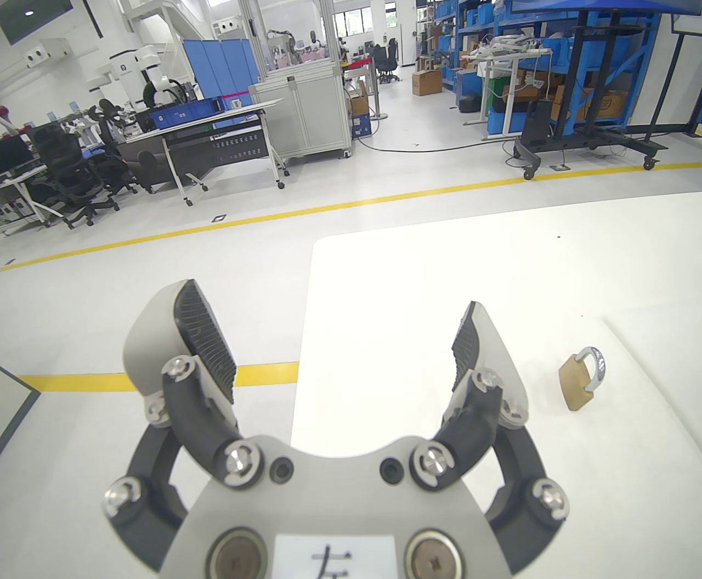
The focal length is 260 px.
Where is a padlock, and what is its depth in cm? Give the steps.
Position in the image: (581, 380)
Opposite edges: (566, 361), (595, 390)
Size in the image = sqrt((595 - 566)^2 + (390 - 361)^2) = 41 px
Real size: about 3.6 cm
Distance = focal length * real size / size in the image = 260 * 3.6 / 41 = 22.8 cm
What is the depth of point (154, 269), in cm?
205.0
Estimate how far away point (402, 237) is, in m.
0.477
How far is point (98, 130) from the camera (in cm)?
328.5
